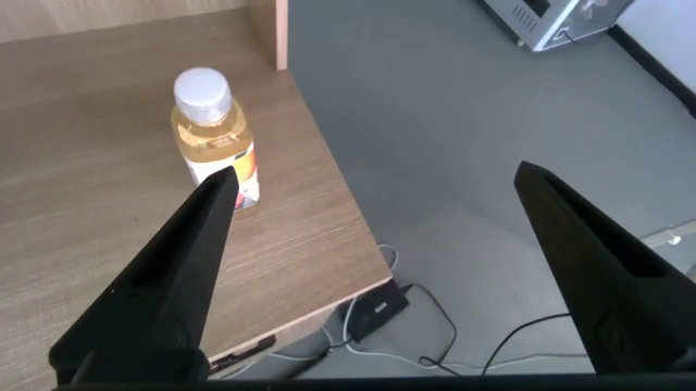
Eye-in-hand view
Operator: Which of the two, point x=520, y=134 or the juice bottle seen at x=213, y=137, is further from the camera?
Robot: Point x=520, y=134.
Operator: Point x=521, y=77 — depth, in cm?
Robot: About 187.7 centimetres.
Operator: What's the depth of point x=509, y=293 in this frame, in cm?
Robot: About 126.4 centimetres.
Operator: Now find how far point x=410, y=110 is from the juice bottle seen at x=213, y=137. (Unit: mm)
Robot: About 1448 millimetres.
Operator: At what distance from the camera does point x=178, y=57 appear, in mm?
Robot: About 523 millimetres.
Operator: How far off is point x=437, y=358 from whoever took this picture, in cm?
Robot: About 112.2 centimetres.
